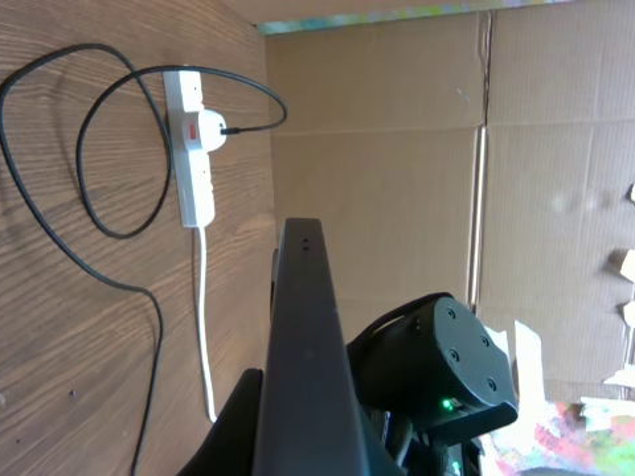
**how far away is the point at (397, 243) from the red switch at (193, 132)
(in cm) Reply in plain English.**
A straight line from the red switch at (193, 132) to the point at (397, 243) would be 57.7 cm long.

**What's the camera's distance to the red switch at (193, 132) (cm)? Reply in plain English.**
From the viewpoint of this photo, the red switch at (193, 132) is 51.0 cm away.

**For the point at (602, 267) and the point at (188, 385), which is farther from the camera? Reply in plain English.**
Out of the point at (602, 267) and the point at (188, 385), the one further from the camera is the point at (602, 267).

